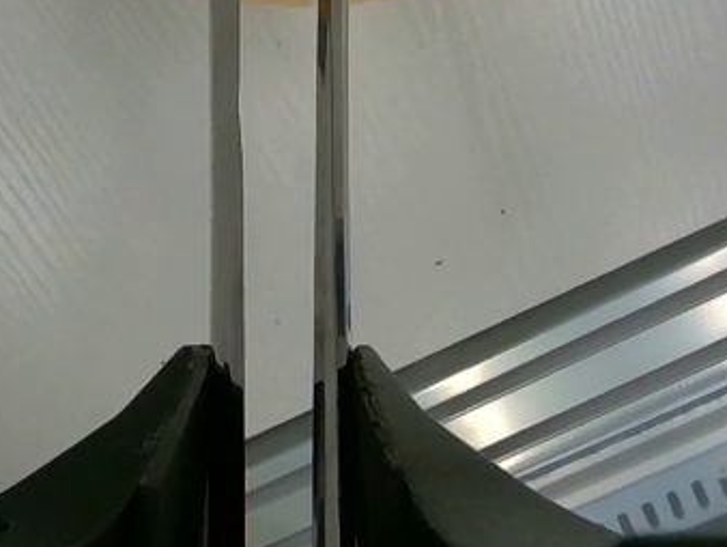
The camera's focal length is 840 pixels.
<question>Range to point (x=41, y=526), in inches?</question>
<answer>Around 3 in.</answer>
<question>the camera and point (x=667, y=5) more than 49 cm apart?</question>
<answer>no</answer>
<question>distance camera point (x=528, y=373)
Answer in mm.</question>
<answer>I'd say 329 mm.</answer>
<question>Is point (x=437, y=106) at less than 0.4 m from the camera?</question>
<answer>yes</answer>
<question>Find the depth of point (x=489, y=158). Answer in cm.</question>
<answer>I'd estimate 28 cm.</answer>
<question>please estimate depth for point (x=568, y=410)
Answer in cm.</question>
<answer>Looks like 34 cm.</answer>
